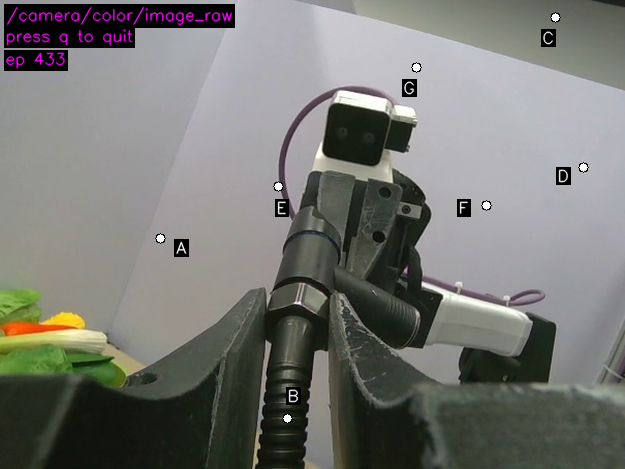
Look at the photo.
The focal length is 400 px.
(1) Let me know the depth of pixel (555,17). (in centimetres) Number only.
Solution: 220.2
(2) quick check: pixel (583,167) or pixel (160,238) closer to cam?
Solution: pixel (583,167)
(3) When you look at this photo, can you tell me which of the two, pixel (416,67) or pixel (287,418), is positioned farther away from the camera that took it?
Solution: pixel (416,67)
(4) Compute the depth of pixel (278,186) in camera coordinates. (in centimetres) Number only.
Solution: 92.4
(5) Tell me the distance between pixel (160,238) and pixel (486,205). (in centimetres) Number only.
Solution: 76.0
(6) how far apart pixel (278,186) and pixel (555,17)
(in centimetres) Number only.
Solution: 221.5
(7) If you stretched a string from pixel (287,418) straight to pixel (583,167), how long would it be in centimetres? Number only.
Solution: 84.3
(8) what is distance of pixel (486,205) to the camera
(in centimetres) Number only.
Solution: 79.5
